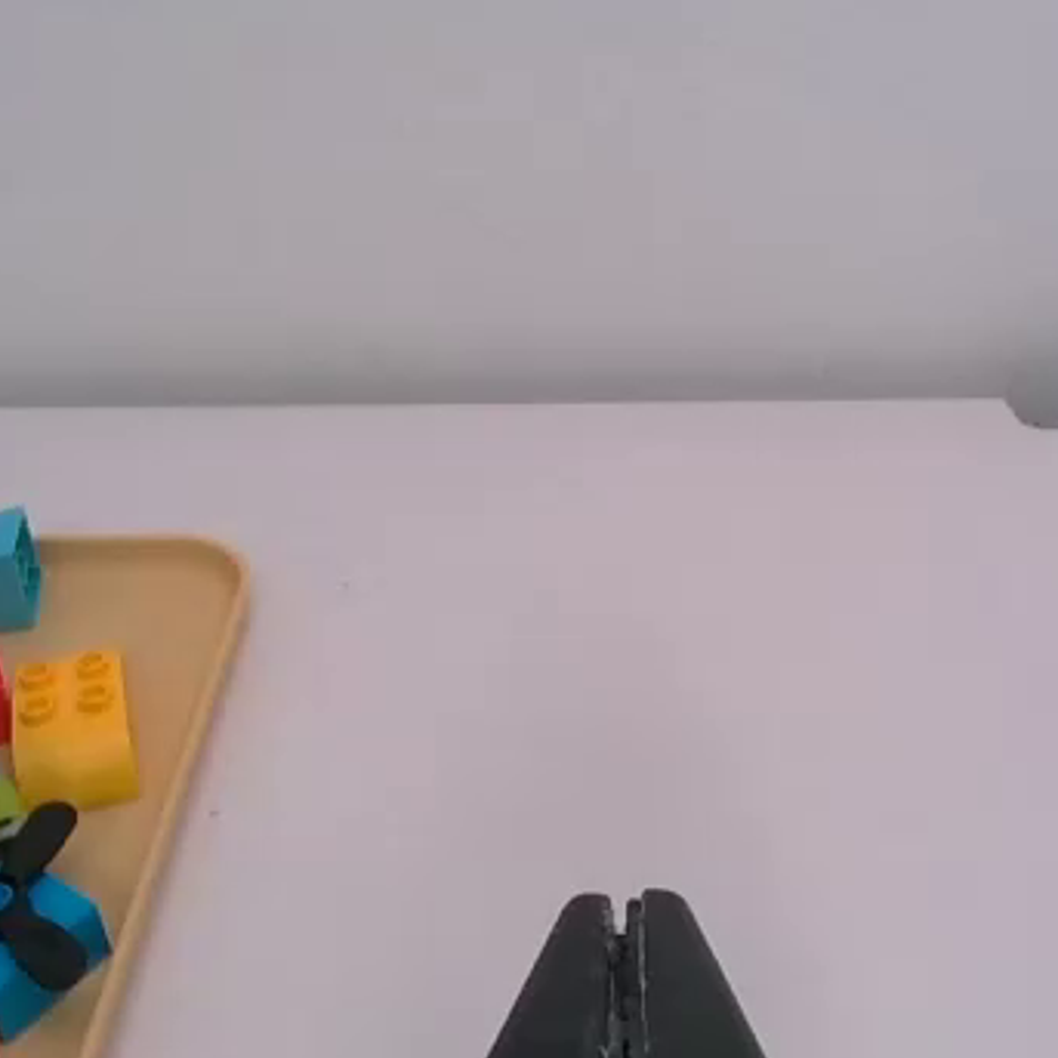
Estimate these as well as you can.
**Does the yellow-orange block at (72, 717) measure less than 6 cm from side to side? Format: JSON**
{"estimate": true}

